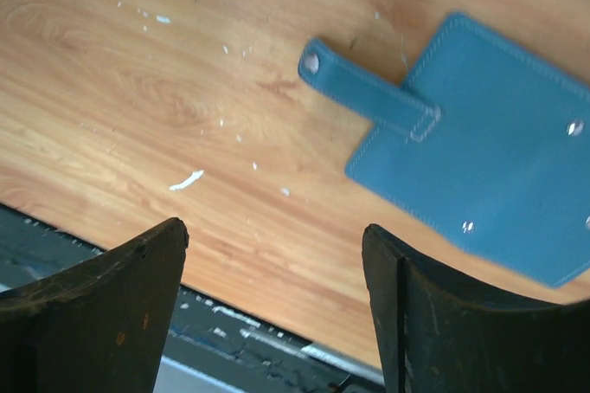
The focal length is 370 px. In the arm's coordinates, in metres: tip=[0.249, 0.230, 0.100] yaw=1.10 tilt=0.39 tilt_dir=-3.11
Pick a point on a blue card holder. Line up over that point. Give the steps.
Blue card holder: at (522, 169)
Going straight down, the gripper lands at: (307, 138)
Offset right in the picture ~ 0.119 m
Offset up in the picture ~ -0.006 m
Picture right, in the arm's axes = (cos(yaw), sin(yaw)) = (cos(1.10), sin(1.10)) = (0.454, 0.891)
Picture up, in the arm's axes = (-sin(yaw), cos(yaw)) = (-0.891, 0.454)
Move = offset right * picture right + offset up * picture up = 0.119 * (0.454, 0.891) + (-0.006) * (-0.891, 0.454) = (0.059, 0.103) m
Goal = tip + move = (0.249, 0.230) + (0.059, 0.103) = (0.308, 0.333) m
Distance to move = sqrt(0.059**2 + 0.103**2) = 0.119 m
Lined up before the move (within 0.02 m)? 0.119 >= 0.02, so no
